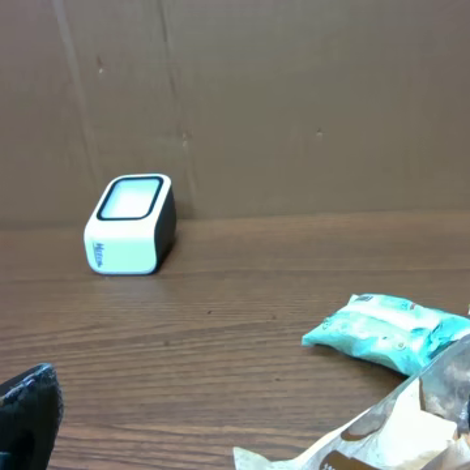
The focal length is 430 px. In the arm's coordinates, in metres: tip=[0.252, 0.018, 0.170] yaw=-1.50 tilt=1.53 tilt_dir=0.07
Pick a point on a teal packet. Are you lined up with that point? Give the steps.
Teal packet: at (389, 332)
Going straight down, the gripper lands: below the image
Error right in the image ~ 0.083 m
Error up in the image ~ 0.185 m
Image right, in the arm's axes = (cos(yaw), sin(yaw)) = (cos(-1.50), sin(-1.50)) = (0.071, -0.997)
Image up, in the arm's axes = (-sin(yaw), cos(yaw)) = (0.997, 0.071)
Move = error right * image right + error up * image up = 0.083 * (0.071, -0.997) + 0.185 * (0.997, 0.071) = (0.190, -0.070) m
Target = tip + move = (0.252, 0.018) + (0.190, -0.070) = (0.442, -0.052) m
Length of the move = sqrt(0.190**2 + (-0.070)**2) = 0.202 m
Lined up (within 0.02 m)? 0.202 >= 0.02, so no
